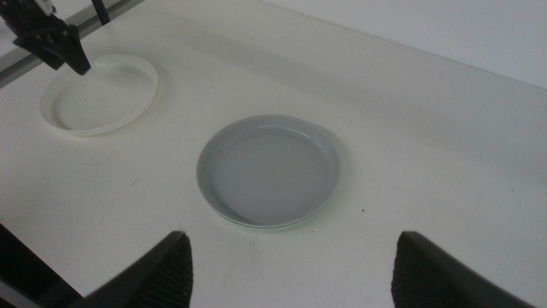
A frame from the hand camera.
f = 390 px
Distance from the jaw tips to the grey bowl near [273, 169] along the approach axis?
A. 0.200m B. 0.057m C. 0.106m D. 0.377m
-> D.
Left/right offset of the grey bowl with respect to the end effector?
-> Left: 0.009m
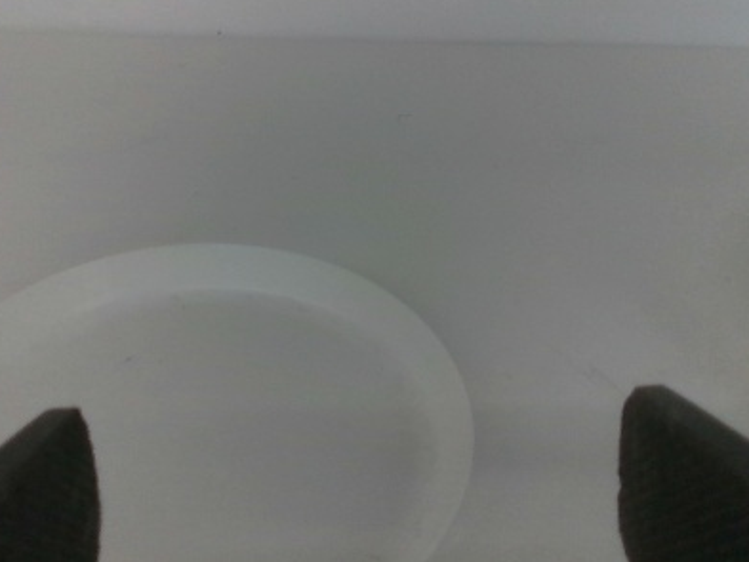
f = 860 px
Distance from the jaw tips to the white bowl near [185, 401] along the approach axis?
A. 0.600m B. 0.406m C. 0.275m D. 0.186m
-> D.
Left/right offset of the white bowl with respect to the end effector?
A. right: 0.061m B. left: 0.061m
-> B.
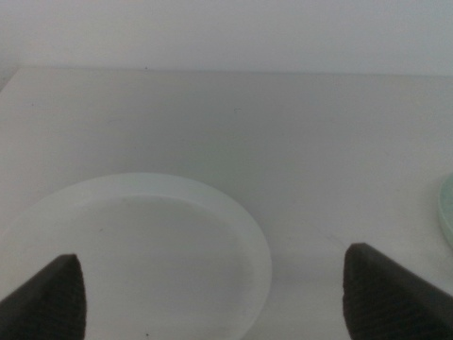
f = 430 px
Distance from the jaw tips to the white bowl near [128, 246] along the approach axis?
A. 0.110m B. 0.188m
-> B.
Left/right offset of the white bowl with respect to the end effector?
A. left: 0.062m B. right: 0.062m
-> A.
